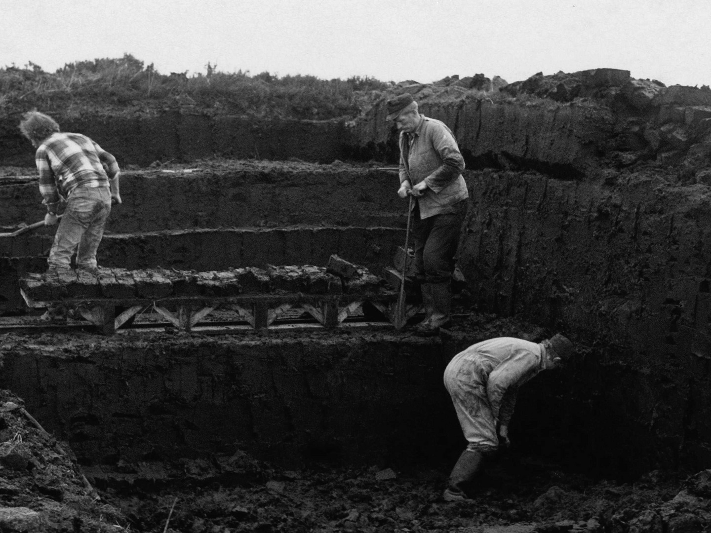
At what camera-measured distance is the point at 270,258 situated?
1167cm

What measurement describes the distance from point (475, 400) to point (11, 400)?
11.3 feet

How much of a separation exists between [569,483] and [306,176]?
17.8 feet

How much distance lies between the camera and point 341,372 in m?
8.76

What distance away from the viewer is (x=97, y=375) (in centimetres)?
813

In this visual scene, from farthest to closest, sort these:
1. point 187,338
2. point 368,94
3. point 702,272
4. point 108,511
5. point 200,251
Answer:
1. point 368,94
2. point 200,251
3. point 187,338
4. point 702,272
5. point 108,511

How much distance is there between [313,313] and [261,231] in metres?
2.79

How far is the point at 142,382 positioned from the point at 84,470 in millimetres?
849

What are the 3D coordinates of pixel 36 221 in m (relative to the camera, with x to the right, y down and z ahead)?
(-3.61, -0.51, 11.19)

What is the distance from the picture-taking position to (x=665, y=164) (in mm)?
8270

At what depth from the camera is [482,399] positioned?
770 cm

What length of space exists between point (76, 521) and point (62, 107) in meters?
9.95

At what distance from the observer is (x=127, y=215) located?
38.2ft

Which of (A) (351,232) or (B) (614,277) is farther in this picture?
(A) (351,232)

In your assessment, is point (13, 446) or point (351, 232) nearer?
point (13, 446)

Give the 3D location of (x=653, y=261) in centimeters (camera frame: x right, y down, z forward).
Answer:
(230, -4, 776)

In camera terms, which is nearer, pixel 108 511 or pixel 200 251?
pixel 108 511

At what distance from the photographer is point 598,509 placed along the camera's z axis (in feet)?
23.1

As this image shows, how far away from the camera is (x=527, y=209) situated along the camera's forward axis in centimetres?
947

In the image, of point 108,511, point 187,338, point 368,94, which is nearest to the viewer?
point 108,511

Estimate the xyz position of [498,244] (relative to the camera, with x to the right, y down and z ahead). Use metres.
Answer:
(1.41, -0.22, 9.83)

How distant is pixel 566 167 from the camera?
9051mm

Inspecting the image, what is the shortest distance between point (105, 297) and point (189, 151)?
18.8 ft
